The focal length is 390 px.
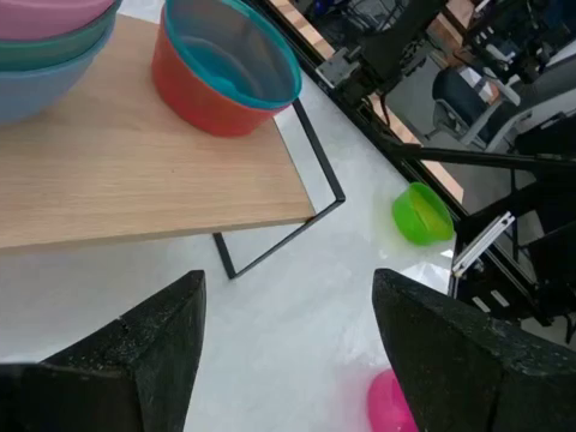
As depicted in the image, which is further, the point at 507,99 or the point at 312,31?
the point at 507,99

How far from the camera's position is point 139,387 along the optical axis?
2.32 inches

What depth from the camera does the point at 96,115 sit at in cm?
23.9

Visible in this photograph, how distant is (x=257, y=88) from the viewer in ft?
1.068

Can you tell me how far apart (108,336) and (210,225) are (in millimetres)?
197

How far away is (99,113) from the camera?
9.51 inches

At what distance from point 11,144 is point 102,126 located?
0.056m

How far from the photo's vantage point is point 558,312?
880mm

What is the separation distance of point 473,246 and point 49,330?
29.19 inches

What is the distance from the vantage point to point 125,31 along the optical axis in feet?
0.957

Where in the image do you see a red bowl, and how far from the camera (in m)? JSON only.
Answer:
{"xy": [209, 114], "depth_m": 0.276}

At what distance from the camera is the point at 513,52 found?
1.910 m

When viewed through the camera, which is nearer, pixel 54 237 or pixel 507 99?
pixel 54 237

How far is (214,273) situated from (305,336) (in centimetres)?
13.5

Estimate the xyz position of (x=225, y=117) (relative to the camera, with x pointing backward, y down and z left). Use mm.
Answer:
(-276, -71, 46)

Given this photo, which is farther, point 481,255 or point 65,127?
point 481,255

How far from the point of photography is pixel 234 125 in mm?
288

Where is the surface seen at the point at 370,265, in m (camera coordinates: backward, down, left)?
(-0.608, 0.076, -0.124)
